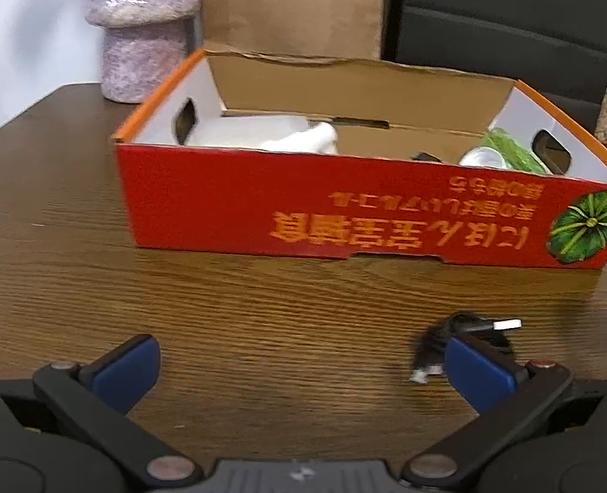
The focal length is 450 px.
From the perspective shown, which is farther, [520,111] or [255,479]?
[520,111]

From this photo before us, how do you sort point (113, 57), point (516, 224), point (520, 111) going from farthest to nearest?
point (113, 57)
point (520, 111)
point (516, 224)

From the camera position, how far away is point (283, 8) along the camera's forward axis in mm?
434

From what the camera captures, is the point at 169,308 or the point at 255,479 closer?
the point at 255,479

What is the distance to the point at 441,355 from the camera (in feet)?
0.618

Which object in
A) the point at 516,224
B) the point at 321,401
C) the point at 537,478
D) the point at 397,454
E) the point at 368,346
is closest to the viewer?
the point at 537,478

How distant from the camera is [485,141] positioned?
1.202 ft

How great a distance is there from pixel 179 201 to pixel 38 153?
0.749ft

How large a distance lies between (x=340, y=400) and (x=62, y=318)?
0.147m

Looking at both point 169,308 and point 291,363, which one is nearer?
point 291,363

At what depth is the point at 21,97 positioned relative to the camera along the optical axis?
0.579 m

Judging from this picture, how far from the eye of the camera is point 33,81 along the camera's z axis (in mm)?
562

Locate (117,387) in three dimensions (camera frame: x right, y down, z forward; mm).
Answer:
(-48, 37, 106)

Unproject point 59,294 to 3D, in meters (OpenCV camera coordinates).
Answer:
(-0.137, 0.028, 0.225)

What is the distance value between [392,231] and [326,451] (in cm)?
13.0

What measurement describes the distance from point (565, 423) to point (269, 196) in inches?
7.20

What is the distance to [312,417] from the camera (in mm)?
181

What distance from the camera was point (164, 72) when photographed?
459 mm

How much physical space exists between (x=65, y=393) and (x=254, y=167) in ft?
0.535

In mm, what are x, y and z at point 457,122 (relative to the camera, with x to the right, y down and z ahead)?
(162, -129, 439)

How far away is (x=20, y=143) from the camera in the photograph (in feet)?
1.253

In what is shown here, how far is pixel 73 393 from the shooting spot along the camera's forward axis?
0.261 ft

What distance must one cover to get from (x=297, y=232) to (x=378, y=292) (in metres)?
0.056
